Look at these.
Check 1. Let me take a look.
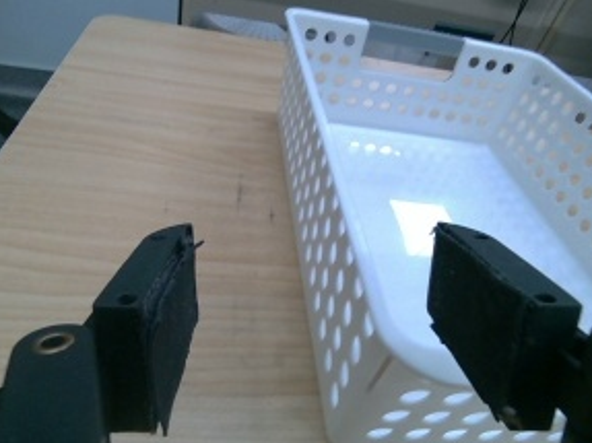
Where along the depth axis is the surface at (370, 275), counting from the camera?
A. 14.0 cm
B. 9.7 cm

A

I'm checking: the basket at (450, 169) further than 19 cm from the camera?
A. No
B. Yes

B

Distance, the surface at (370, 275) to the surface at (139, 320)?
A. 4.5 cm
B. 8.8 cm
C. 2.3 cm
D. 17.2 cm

B

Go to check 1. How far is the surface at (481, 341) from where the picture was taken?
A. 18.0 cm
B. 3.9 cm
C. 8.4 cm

C

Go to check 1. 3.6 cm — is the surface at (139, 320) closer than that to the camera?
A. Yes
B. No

B

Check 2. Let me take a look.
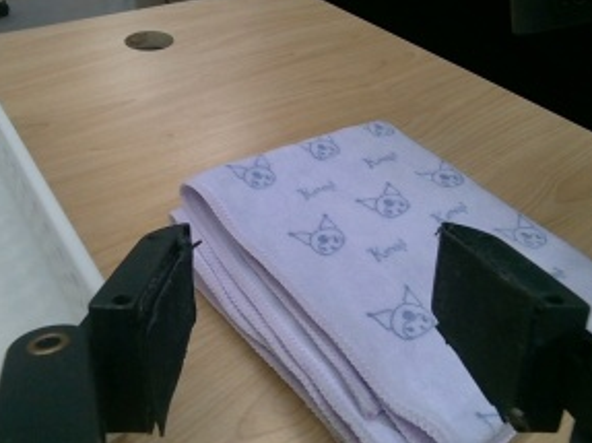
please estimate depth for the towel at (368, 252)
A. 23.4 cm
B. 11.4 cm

A

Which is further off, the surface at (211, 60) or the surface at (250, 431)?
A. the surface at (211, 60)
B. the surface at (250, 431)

A

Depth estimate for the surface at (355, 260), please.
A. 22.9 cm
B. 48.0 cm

A

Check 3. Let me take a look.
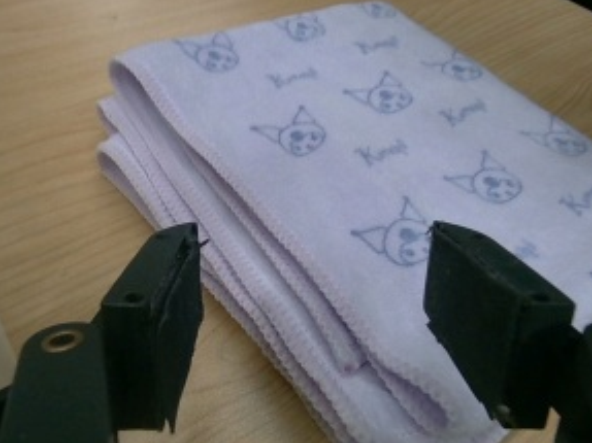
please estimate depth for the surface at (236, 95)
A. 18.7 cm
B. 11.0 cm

A

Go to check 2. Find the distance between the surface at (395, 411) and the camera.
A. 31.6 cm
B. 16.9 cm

B

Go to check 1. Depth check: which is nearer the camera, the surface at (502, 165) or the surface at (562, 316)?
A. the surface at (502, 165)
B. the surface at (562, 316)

B

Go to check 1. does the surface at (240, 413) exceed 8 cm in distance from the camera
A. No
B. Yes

B

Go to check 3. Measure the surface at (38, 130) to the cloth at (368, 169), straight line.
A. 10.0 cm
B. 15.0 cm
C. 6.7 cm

B

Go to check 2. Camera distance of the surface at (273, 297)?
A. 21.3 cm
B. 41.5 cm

A

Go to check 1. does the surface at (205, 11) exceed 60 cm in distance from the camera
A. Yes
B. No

A

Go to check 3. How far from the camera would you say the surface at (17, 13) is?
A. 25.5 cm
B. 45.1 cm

A

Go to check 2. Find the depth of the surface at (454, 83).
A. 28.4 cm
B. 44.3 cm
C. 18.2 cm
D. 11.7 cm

B

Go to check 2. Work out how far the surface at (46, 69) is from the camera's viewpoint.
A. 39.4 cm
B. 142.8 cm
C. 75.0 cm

A

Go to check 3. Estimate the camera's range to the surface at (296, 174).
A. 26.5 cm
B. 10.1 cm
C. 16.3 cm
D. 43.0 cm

C

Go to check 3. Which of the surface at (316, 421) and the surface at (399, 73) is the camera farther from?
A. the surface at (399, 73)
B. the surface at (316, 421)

A

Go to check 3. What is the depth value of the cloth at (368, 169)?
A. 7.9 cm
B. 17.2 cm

B

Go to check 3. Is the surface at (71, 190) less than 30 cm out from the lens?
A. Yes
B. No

A

